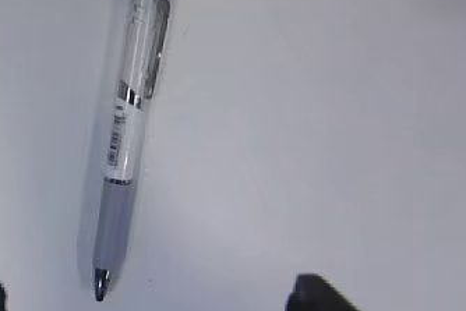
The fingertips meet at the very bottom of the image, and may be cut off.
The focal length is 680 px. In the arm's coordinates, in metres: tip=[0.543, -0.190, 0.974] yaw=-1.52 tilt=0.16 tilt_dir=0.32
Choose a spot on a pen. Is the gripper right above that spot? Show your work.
Pen: at (149, 6)
Going straight down, the gripper lands at: (151, 103)
Error right in the picture: about -0.001 m
Error up in the picture: about 0.039 m
Picture right, in the arm's axes = (cos(yaw), sin(yaw)) = (cos(-1.52), sin(-1.52)) = (0.051, -0.999)
Picture up, in the arm's axes = (-sin(yaw), cos(yaw)) = (0.999, 0.051)
Move = error right * picture right + error up * picture up = -0.001 * (0.051, -0.999) + 0.039 * (0.999, 0.051) = (0.039, 0.003) m
Target = tip + move = (0.543, -0.190) + (0.039, 0.003) = (0.582, -0.187) m
Distance to move = sqrt(0.039^2 + 0.003^2) = 0.039 m
Lined up (within 0.02 m)? 0.039 >= 0.02, so no
